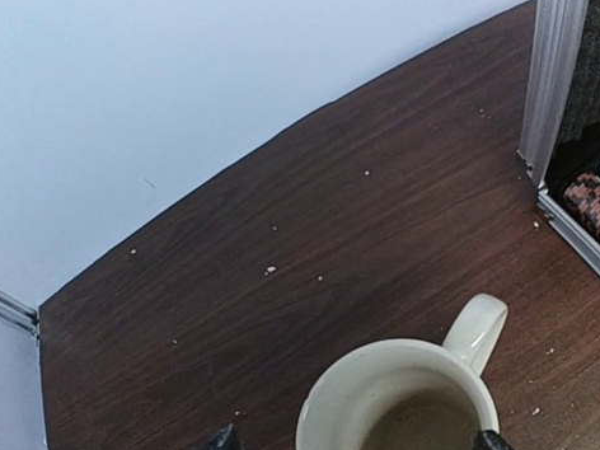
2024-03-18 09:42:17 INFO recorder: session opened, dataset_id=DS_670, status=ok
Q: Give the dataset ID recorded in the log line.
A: The dataset ID is DS_670.
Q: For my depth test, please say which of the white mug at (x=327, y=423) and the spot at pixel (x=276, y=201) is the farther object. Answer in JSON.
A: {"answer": "spot at pixel (x=276, y=201)"}
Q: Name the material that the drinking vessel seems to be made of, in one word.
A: Ceramic
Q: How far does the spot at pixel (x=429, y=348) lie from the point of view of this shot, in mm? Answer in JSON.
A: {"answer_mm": 182}
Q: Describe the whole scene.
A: A cream-white mug with a handle sits near the bottom of the view on a dark brown wood-grain surface scattered with small pale specks. A plain pale wall or panel rises behind it, and there are metallic frame edges at the left and right. At the far right, part of something with a dark and orange-pink checkered pattern is visible.
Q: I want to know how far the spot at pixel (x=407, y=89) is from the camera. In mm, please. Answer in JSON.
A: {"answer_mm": 483}
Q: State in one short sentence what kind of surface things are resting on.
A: They are on a dark brown surface with a wood-grain look.
